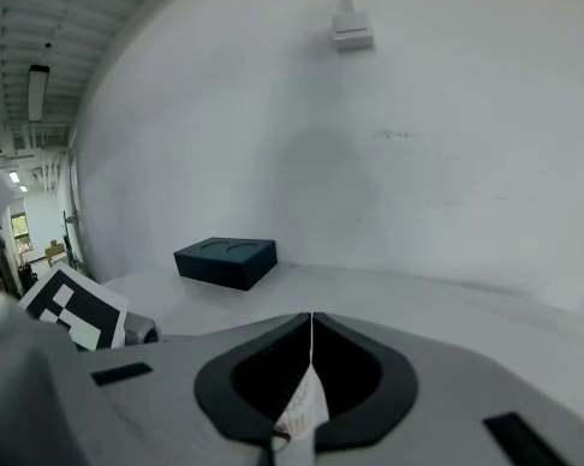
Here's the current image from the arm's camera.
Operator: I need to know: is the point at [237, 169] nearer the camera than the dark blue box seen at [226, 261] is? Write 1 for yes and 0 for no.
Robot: 0
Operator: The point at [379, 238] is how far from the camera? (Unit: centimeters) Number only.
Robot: 37.8
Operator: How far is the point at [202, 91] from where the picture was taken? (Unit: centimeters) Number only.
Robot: 46.1
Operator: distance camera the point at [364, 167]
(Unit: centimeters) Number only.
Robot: 35.1
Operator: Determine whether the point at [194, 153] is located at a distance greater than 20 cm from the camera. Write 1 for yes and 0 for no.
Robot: 1
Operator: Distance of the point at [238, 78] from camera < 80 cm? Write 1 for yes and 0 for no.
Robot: 1
